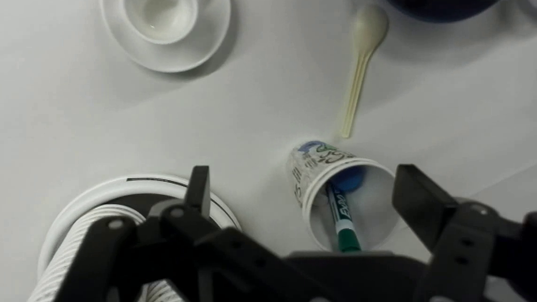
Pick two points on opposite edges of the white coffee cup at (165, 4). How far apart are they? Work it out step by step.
True span ≈ 6.6 cm
Endpoints: (122, 4), (198, 4)
Apparent span = 198 − 122 = 76 px
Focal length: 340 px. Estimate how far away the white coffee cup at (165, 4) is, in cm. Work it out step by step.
Depth = focal length × true span ÷ apparent span = 340 × 6.6 ÷ 76 = 29.5 cm
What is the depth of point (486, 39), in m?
0.387
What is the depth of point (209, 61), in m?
0.355
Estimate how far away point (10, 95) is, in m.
0.340
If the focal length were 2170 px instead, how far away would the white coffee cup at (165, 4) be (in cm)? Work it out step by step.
Depth = focal length × true span ÷ apparent span = 2170 × 6.6 ÷ 76 = 188.4 cm
